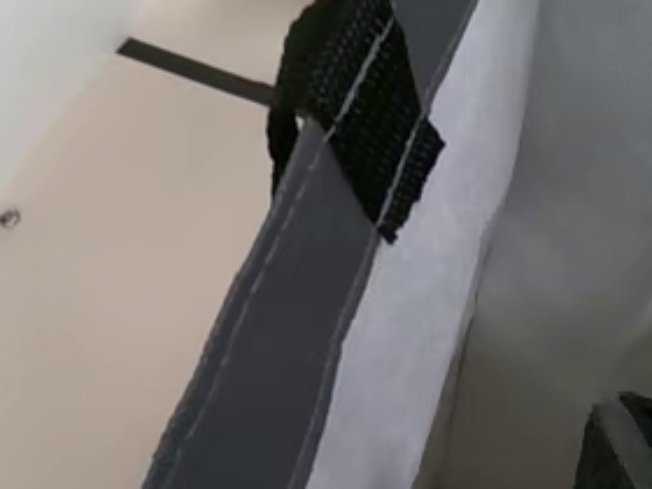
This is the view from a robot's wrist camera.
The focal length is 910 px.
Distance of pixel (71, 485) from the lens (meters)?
roughly 0.518 m
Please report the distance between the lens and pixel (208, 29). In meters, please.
roughly 0.711 m
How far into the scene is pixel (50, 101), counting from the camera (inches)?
roughly 25.8 in
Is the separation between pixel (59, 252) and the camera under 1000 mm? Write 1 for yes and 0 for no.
1
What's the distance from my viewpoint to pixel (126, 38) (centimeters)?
roughly 70.9 cm
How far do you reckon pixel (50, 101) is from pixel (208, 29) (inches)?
roughly 5.3 in
